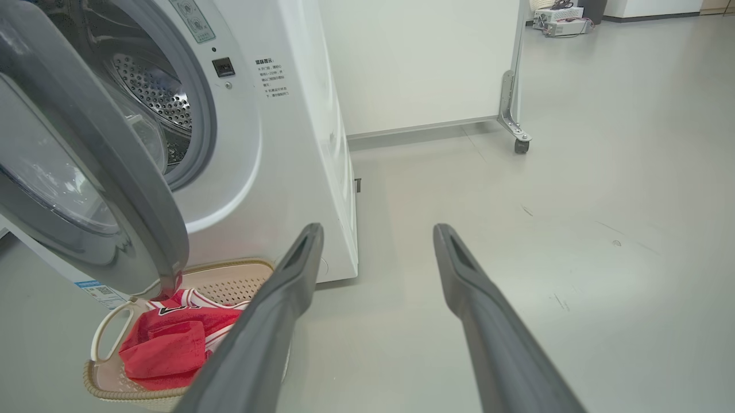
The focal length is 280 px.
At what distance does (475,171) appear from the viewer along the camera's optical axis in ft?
2.977

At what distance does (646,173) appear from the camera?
0.768m

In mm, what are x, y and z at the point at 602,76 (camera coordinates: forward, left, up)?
(1366, -1195, 772)

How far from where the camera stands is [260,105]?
1.195ft

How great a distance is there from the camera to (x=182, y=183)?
0.445 metres

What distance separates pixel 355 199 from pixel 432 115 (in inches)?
16.82

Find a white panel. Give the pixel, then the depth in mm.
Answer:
(414, 63), 884 mm

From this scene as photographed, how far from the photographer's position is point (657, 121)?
966 mm

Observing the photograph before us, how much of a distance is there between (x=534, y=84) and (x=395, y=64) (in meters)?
0.974

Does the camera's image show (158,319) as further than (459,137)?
No

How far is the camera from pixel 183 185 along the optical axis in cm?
45.1

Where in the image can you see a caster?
(522,145)

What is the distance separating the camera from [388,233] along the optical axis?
29.60 inches

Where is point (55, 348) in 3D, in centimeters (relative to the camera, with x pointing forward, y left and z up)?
(60.6, 72.2, -28.1)

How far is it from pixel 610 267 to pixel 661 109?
0.941 meters

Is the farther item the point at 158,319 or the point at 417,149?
the point at 417,149

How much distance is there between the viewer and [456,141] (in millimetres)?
1079

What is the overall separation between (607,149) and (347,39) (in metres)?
0.899

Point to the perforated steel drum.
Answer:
(152,85)

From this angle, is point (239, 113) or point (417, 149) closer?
point (239, 113)
